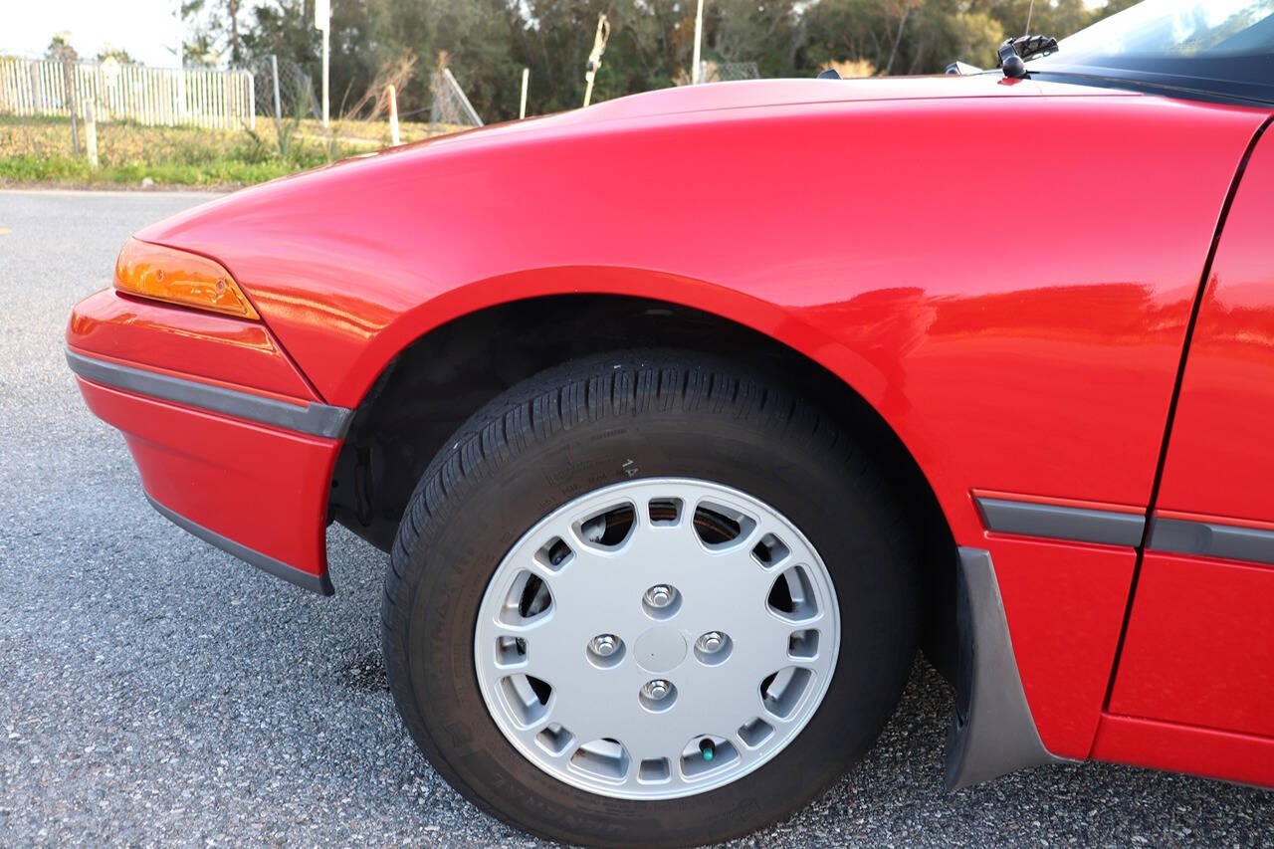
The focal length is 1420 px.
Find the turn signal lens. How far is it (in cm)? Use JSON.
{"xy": [180, 280], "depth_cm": 163.8}
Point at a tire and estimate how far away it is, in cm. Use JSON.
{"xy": [619, 450], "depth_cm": 146.6}
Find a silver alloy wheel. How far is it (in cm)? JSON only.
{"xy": [658, 639], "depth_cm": 152.6}
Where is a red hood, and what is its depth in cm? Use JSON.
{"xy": [658, 111], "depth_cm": 157.7}
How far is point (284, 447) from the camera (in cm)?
159.2
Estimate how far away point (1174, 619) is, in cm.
139.7
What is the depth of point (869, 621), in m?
1.516
